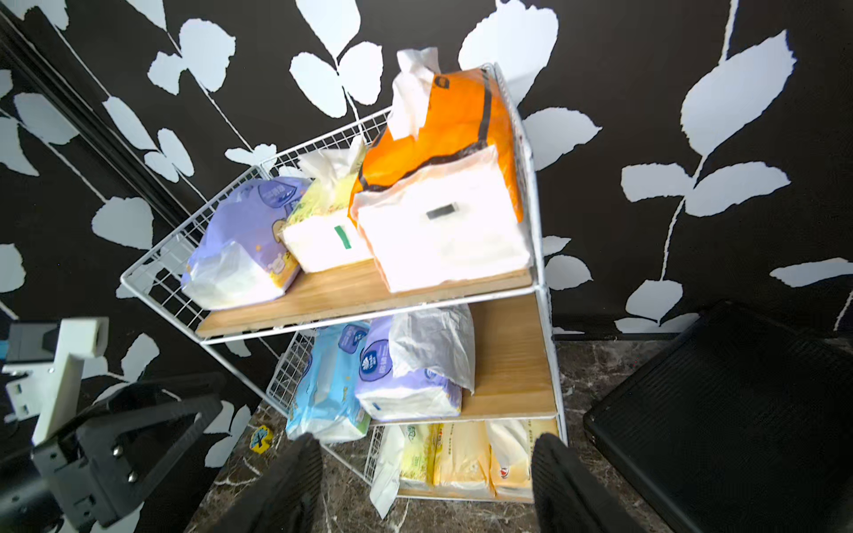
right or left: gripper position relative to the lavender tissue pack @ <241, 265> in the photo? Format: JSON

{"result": "right"}

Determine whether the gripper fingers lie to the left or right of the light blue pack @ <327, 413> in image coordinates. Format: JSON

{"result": "right"}

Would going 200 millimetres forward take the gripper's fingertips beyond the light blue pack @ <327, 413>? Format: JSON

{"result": true}

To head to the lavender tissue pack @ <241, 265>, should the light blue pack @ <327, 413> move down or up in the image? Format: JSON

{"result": "up"}

